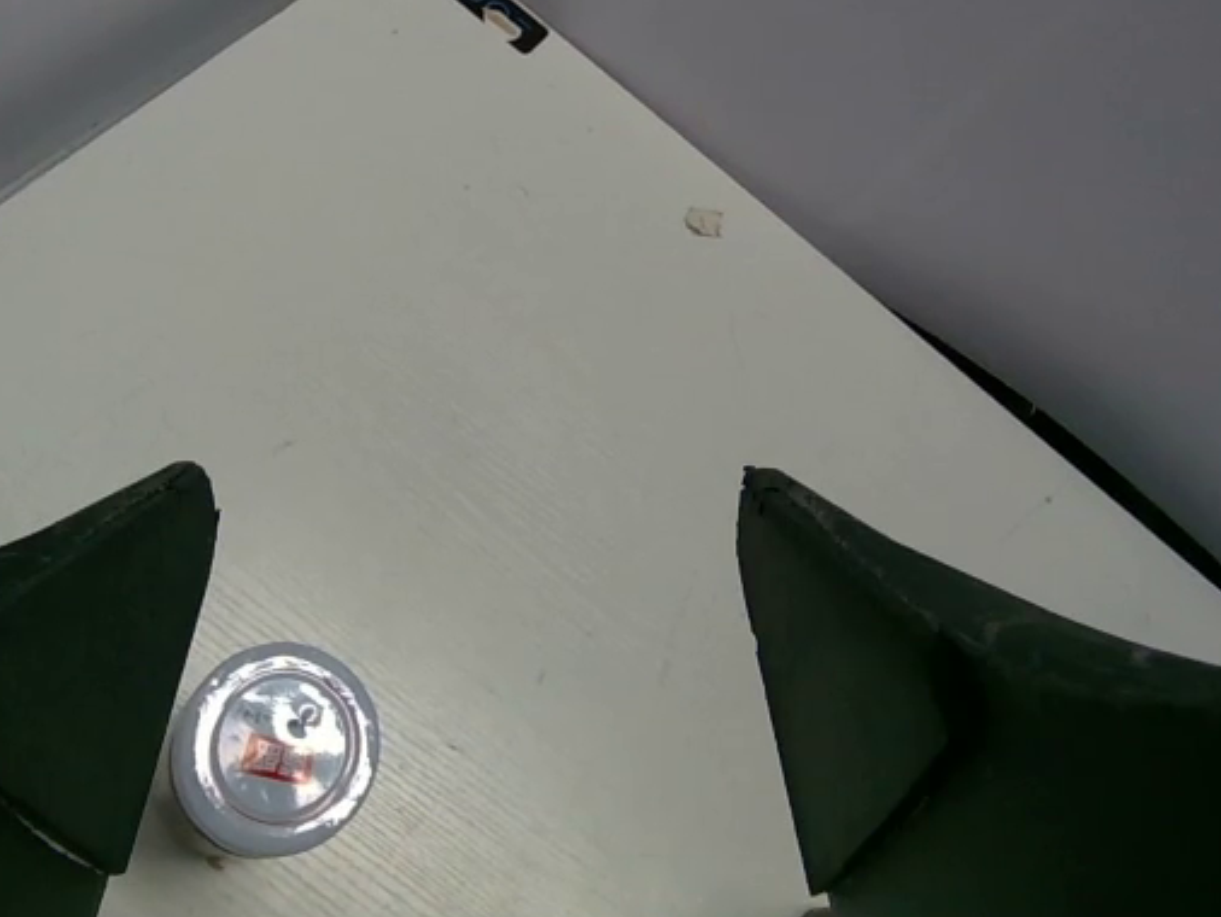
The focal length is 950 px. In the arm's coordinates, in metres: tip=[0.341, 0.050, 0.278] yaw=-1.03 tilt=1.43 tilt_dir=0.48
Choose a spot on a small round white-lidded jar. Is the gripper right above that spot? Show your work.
Small round white-lidded jar: pixel (273, 746)
Spot straight below the gripper: (250, 695)
Offset right in the picture ≈ 0.009 m
Offset up in the picture ≈ -0.014 m
Picture right, in the arm's axes = (cos(yaw), sin(yaw)) = (cos(-1.03), sin(-1.03)) = (0.515, -0.857)
Picture up, in the arm's axes = (-sin(yaw), cos(yaw)) = (0.857, 0.515)
Move = offset right · picture right + offset up · picture up = 0.009 · (0.515, -0.857) + (-0.014) · (0.857, 0.515) = (-0.007, -0.015) m
Target = tip + move = (0.341, 0.050) + (-0.007, -0.015) = (0.334, 0.035) m
Length of the move = √((-0.007)² + (-0.015)²) = 0.017 m
Lined up (within 0.02 m)? 0.017 < 0.02, so yes
